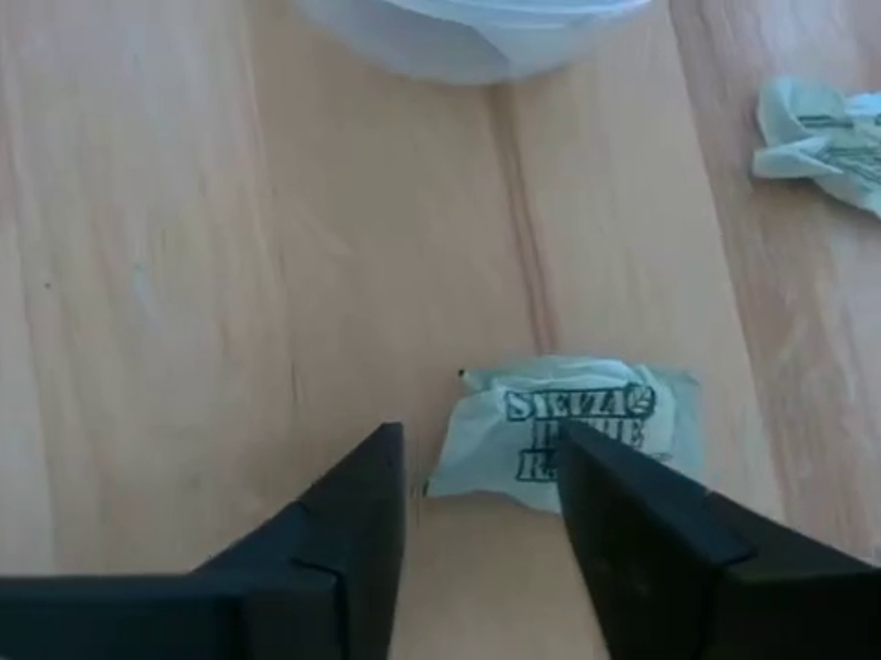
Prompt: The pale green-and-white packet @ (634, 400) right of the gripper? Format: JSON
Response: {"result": true}

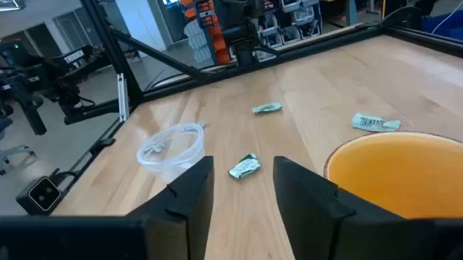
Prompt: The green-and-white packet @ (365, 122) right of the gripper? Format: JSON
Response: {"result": true}

